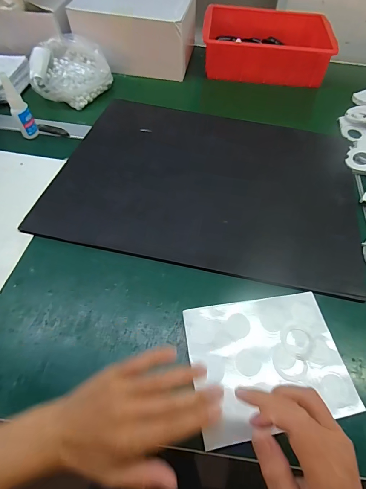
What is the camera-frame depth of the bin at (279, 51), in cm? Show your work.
Edges: (202, 39), (338, 51)
Physical span parallel to the image plane ≈ 32.2 cm
Apparent span = √((338 - 202)² + (51 - 39)²) = 137 px
Focal length ≈ 300 px
Distance = focal length · physical span / apparent span = 300 · 32.2 / 137 = 70.5 cm
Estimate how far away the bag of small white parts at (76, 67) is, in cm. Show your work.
Edges: (29, 74), (112, 74)
Physical span parallel to the image plane ≈ 17.3 cm
Apparent span = 112 - 29 = 83 px
Distance = focal length · physical span / apparent span = 300 · 17.3 / 83 = 62.5 cm
